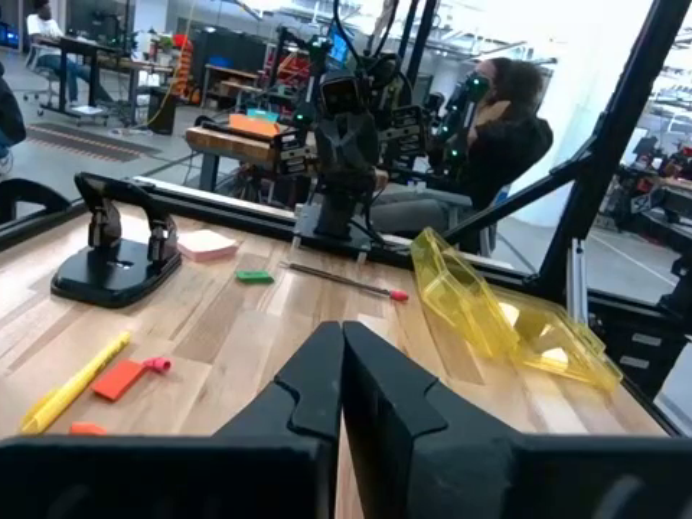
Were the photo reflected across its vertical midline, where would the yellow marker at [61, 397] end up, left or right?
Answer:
right
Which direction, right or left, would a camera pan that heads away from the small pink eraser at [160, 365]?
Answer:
right
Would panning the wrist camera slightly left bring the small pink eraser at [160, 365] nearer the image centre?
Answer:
yes
